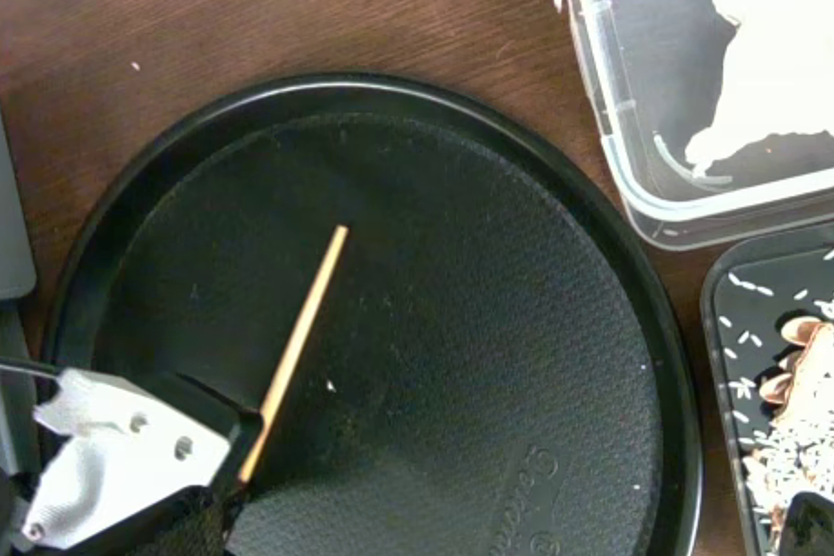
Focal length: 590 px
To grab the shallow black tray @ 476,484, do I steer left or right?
left

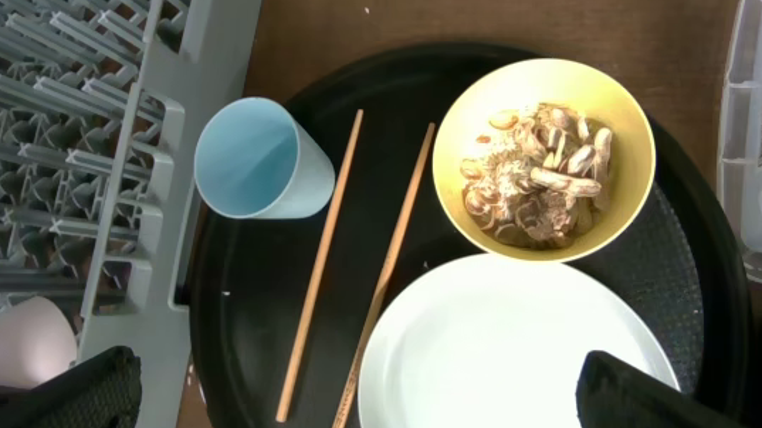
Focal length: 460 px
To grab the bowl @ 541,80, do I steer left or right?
right

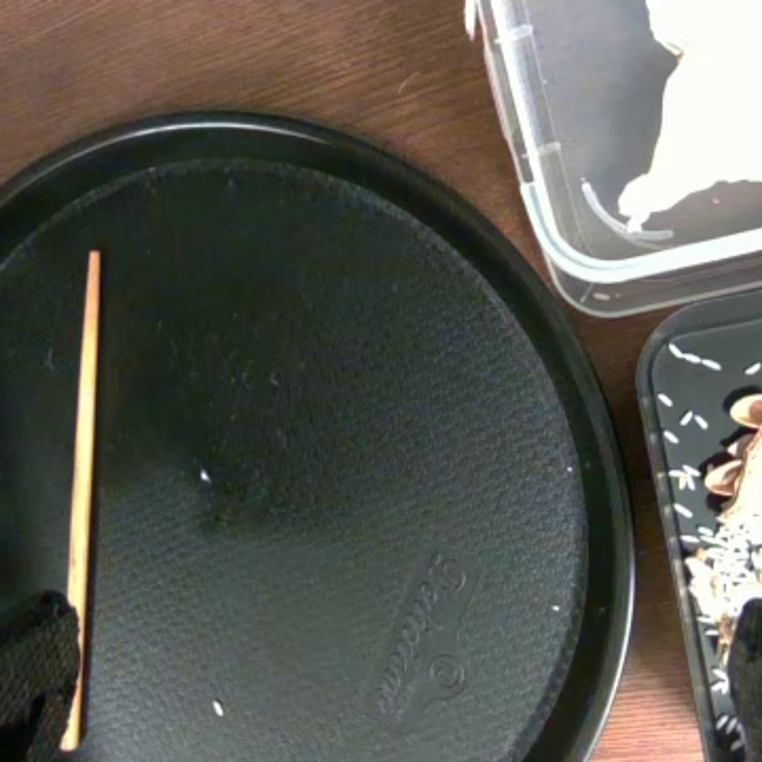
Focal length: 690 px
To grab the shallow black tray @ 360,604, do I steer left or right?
left

